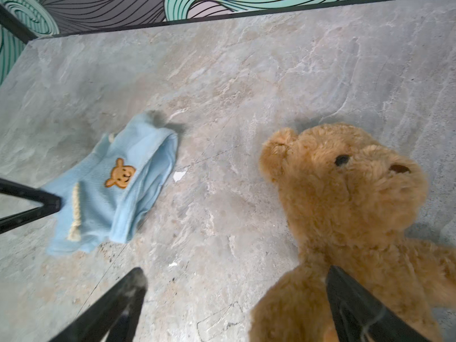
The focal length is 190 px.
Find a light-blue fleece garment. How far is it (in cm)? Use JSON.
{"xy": [114, 207], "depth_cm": 24.4}
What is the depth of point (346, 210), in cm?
14.2
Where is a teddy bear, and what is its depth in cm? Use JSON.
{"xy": [353, 189], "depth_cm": 14.1}
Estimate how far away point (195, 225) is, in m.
0.256
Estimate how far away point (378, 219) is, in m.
0.135
